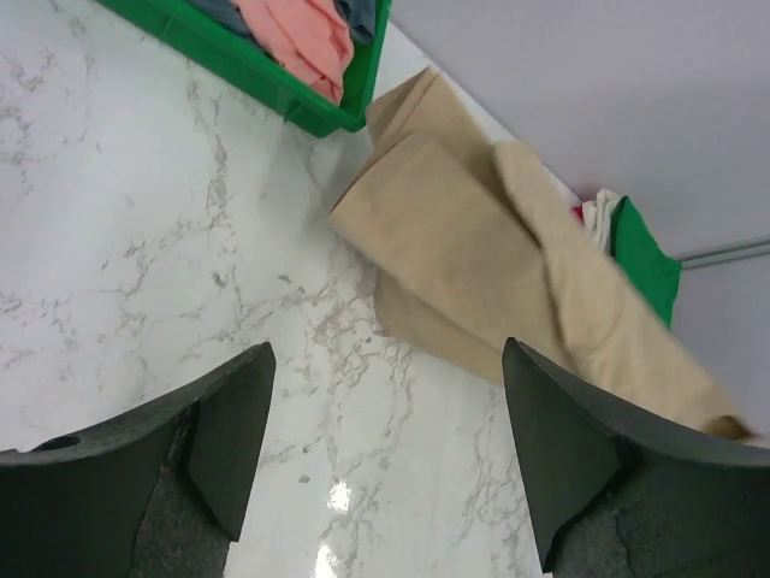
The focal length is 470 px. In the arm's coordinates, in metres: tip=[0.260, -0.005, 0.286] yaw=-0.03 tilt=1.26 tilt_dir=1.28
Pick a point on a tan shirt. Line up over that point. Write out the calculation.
Tan shirt: at (469, 253)
Where the gripper would land: (160, 396)
Offset right in the image ~ 0.189 m
Offset up in the image ~ 0.116 m
Image right, in the arm's axes = (cos(yaw), sin(yaw)) = (cos(-0.03), sin(-0.03)) = (1.000, -0.030)
Image up, in the arm's axes = (-sin(yaw), cos(yaw)) = (0.030, 1.000)
Move = offset right * image right + offset up * image up = 0.189 * (1.000, -0.030) + 0.116 * (0.030, 1.000) = (0.192, 0.110) m
Goal = tip + move = (0.260, -0.005) + (0.192, 0.110) = (0.452, 0.105) m
Distance to move = sqrt(0.192**2 + 0.110**2) = 0.221 m
Lined up before the move (within 0.02 m)? 0.221 >= 0.02, so no
